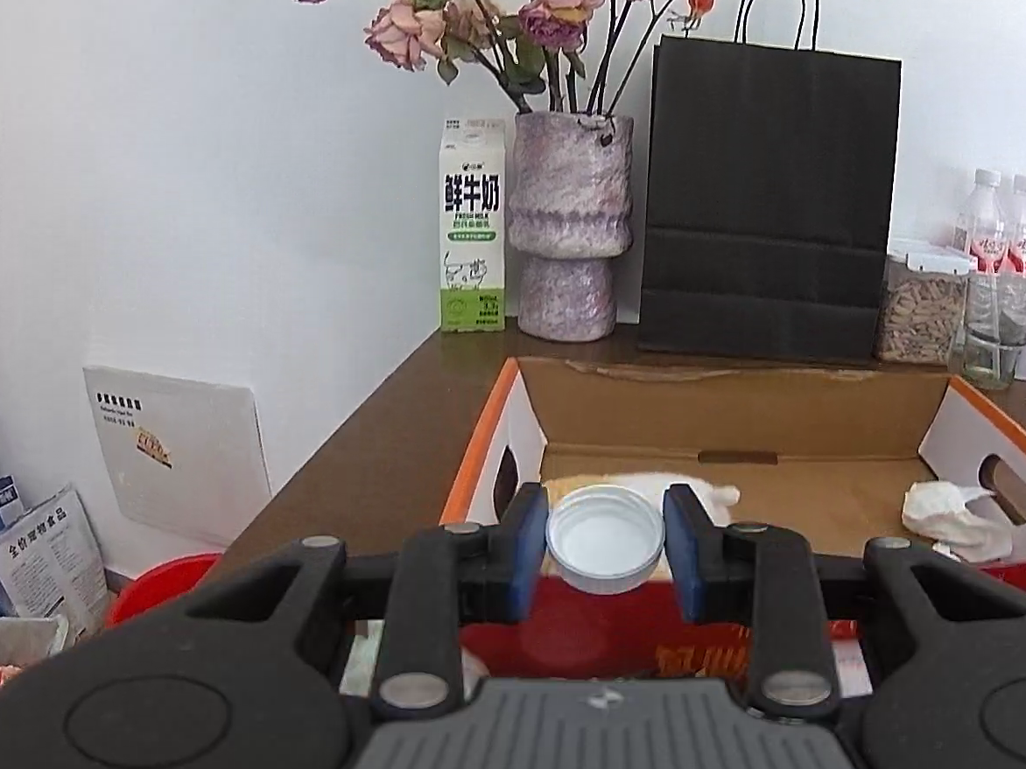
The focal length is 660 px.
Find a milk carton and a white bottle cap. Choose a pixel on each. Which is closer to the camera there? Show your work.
Milk carton: at (474, 146), depth ≈ 68.3 cm
White bottle cap: at (605, 537), depth ≈ 13.6 cm
Depths: 13.6 < 68.3
Answer: white bottle cap
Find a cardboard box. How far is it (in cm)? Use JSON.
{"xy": [819, 450], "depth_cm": 47.6}
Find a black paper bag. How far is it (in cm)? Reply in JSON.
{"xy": [770, 173], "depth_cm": 65.0}
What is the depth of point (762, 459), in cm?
47.2
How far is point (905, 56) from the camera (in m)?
0.69
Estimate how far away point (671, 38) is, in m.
0.63
